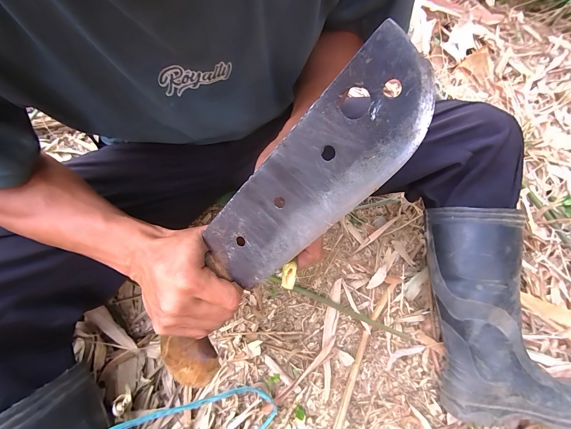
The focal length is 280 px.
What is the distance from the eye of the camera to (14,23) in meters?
0.179

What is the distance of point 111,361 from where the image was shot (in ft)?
1.390

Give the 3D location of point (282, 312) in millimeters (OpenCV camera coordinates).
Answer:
(-5, 175, 494)

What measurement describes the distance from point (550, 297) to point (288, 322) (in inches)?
23.62

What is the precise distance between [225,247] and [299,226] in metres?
0.075

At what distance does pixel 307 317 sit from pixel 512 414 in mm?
357

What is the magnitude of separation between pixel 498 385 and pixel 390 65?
0.539 meters

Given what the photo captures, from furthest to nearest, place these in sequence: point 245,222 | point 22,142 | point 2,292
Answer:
point 2,292 > point 22,142 > point 245,222

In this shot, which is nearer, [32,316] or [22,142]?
[22,142]

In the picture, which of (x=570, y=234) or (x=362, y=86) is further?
(x=570, y=234)

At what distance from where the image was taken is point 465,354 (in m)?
0.465

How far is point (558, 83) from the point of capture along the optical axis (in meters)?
0.876

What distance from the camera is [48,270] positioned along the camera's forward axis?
320 millimetres

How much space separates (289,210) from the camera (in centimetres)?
21.3

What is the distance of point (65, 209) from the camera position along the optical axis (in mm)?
279

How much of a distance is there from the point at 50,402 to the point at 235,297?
0.278 metres

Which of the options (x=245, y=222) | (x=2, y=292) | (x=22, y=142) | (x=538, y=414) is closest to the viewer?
(x=245, y=222)

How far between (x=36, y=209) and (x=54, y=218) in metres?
0.019

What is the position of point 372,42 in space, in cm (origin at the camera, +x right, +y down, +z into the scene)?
(5.1, -10.0, 16.1)

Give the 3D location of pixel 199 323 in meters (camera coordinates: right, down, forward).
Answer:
(-0.077, 0.097, 0.247)

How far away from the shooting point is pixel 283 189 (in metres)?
0.211

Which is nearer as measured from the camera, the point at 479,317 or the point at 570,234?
the point at 479,317

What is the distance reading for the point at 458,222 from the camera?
0.475 m
